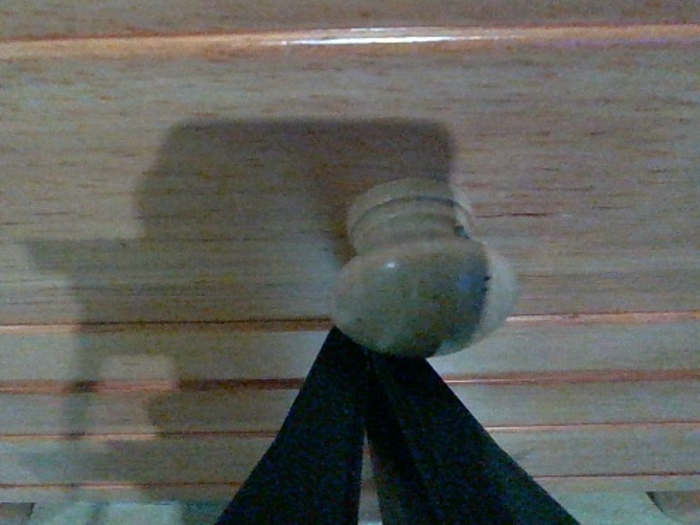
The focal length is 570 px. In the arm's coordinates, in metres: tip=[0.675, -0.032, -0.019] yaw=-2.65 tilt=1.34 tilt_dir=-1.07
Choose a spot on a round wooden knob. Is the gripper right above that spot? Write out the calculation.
Round wooden knob: pixel (423, 283)
Where the gripper would land: (355, 318)
Gap right in the picture ≈ 0.007 m
Gap up in the picture ≈ -0.015 m, ignoring height (the point only appears above the landing spot because of the viewpoint)
Picture right, in the arm's axes = (cos(yaw), sin(yaw)) = (cos(-2.65), sin(-2.65)) = (-0.882, -0.472)
Picture up, in the arm's axes = (-sin(yaw), cos(yaw)) = (0.472, -0.882)
Move = gap right × picture right + gap up × picture up = 0.007 × (-0.882, -0.472) + (-0.015) × (0.472, -0.882) = (-0.013, 0.010) m
Goal = tip + move = (0.675, -0.032) + (-0.013, 0.010) = (0.662, -0.022) m
Distance to move = √((-0.013)² + 0.010²) = 0.016 m
Lined up (within 0.02 m)? 0.016 < 0.02, so yes
